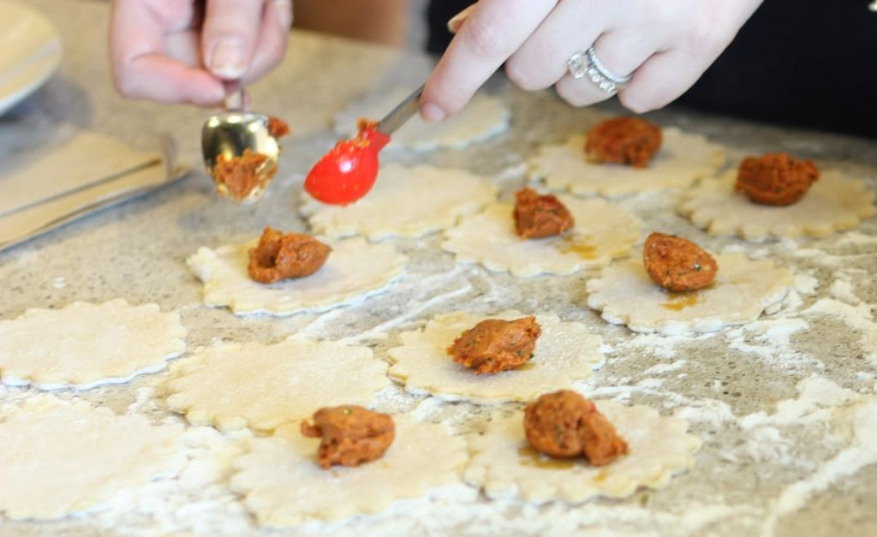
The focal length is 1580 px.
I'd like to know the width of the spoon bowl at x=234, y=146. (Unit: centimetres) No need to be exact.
3 centimetres
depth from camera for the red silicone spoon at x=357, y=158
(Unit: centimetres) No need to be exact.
55 centimetres
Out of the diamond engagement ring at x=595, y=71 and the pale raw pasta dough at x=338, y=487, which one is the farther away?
the diamond engagement ring
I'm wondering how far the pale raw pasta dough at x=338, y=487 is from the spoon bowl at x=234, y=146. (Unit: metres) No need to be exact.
0.19 metres
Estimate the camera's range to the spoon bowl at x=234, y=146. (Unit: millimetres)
592 millimetres
